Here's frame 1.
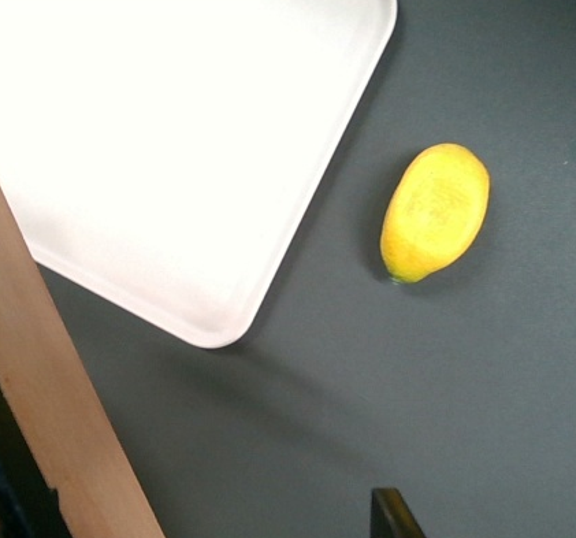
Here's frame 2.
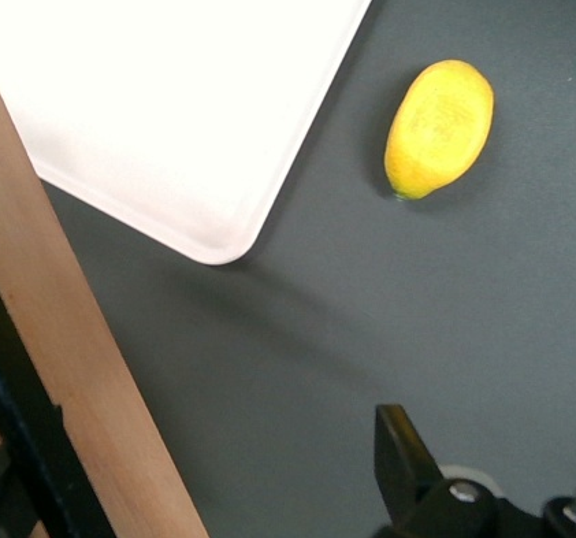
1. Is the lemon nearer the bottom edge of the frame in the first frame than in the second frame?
yes
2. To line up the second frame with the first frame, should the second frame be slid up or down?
down
